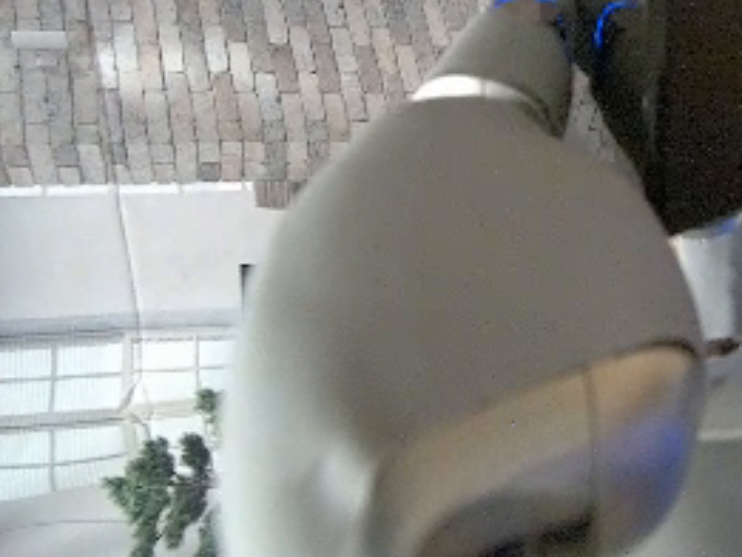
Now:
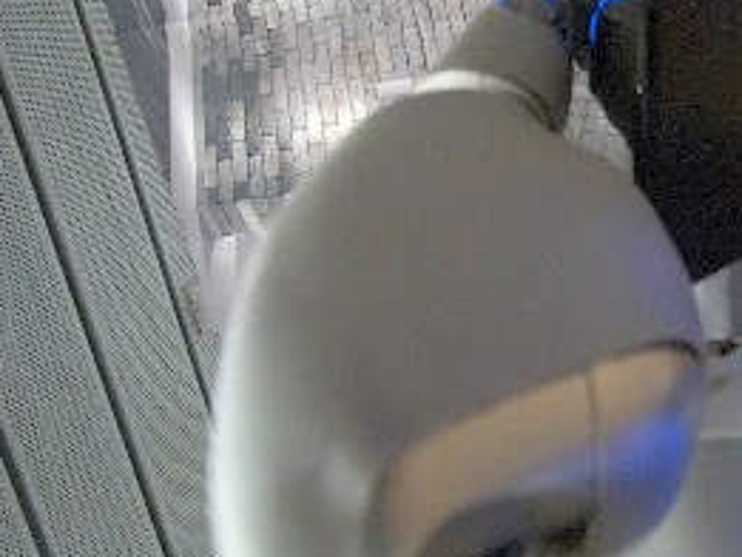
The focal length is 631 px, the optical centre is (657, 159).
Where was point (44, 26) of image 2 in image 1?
out of view
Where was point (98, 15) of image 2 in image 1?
out of view
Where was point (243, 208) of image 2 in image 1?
out of view
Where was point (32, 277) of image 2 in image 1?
out of view
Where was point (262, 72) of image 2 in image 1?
out of view
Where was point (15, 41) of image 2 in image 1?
out of view
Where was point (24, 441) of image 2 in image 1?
out of view
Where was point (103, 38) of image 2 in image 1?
out of view
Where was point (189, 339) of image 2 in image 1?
out of view
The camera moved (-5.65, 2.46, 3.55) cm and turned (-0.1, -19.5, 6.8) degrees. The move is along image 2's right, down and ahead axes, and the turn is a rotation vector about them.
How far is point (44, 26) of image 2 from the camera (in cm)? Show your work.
Same point in image 1: out of view, so can't triangulate
Depth ≈ 132.2 cm
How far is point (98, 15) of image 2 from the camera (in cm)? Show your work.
Same point in image 1: out of view, so can't triangulate
Depth ≈ 144.2 cm
